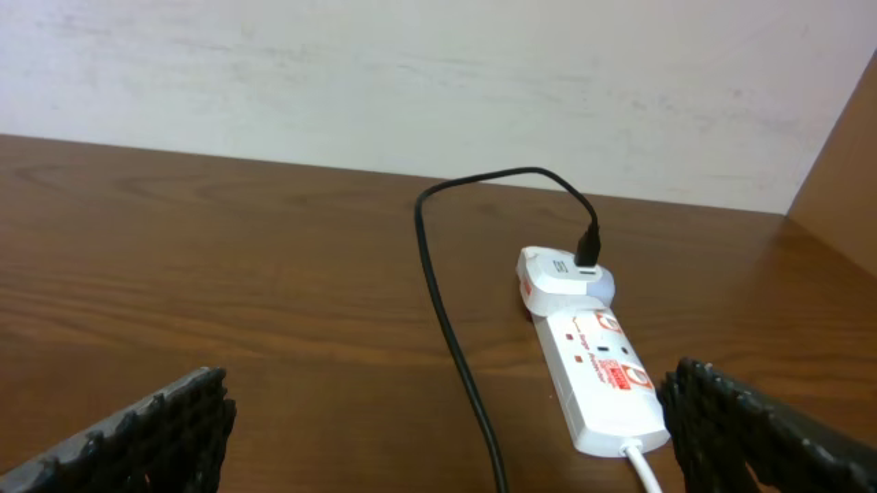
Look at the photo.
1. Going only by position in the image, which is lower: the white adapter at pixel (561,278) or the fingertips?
The fingertips are lower in the image.
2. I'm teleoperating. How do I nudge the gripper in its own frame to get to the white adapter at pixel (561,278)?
The TCP reaches the white adapter at pixel (561,278) after a tool-frame translation of 9.9 centimeters to the right, 10.2 centimeters down and 24.1 centimeters forward.
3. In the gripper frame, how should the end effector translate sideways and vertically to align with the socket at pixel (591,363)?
In the gripper's own frame, pointing the fingers straight at the socket at pixel (591,363) calls for a shift of 10.9 centimeters to the right and 13.6 centimeters down.
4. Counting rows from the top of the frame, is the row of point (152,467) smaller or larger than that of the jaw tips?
The row number is larger for point (152,467).
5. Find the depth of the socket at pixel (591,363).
Looks like 31.3 centimeters.
